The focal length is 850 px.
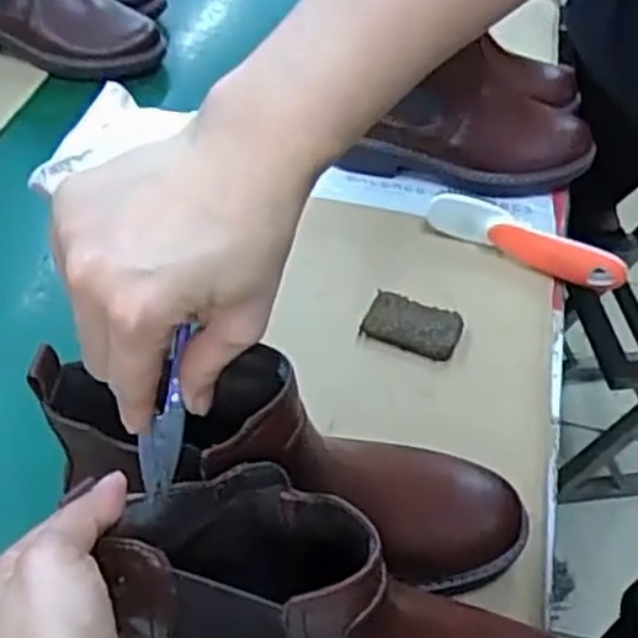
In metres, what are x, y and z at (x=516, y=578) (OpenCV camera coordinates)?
(0.125, 0.164, 0.527)

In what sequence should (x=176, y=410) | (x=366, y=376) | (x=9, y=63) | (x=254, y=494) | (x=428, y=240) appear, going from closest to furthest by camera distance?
1. (x=176, y=410)
2. (x=254, y=494)
3. (x=366, y=376)
4. (x=428, y=240)
5. (x=9, y=63)

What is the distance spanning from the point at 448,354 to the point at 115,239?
1.223 feet

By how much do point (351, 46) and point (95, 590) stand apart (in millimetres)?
219

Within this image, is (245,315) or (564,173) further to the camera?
(564,173)

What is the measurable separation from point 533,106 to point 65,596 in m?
0.624

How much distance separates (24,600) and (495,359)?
409mm

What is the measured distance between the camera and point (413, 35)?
1.017ft

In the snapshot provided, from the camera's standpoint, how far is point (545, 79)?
2.621 feet

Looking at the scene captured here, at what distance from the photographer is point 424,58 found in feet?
1.039

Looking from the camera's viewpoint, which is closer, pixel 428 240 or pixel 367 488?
pixel 367 488

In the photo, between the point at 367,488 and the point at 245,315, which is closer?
the point at 245,315

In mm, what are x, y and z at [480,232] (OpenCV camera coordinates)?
(134, -71, 699)

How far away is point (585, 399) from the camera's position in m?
1.565

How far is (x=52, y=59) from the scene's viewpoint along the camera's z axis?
2.885 ft

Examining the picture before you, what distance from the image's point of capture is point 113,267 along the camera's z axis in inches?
11.35

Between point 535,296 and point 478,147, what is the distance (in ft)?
0.516

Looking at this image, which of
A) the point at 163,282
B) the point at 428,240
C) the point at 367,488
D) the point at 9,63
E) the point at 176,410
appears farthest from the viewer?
the point at 9,63

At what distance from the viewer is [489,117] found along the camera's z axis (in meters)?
0.753

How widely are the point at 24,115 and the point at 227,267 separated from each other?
0.626m

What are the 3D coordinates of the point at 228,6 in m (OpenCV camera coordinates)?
(-0.106, -0.367, 1.010)

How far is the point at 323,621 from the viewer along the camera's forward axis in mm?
351

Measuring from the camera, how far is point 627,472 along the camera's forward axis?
143.0cm
